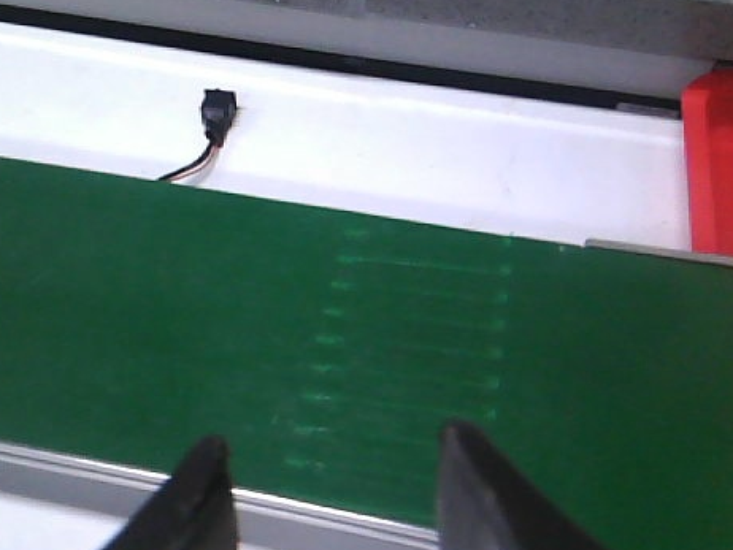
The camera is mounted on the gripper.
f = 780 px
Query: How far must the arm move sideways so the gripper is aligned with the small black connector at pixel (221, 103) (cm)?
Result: 7.5 cm left or so.
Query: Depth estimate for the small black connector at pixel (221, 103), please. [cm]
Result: It's about 50.7 cm away.
